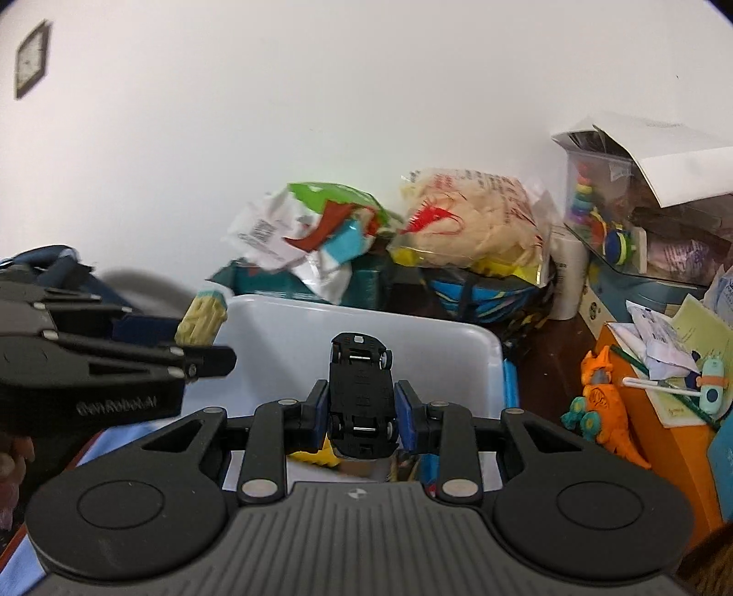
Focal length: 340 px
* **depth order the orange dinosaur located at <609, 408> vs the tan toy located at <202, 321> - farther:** The orange dinosaur
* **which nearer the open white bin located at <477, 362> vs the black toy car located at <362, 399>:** The black toy car
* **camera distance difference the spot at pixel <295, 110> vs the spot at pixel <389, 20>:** 12.9 cm
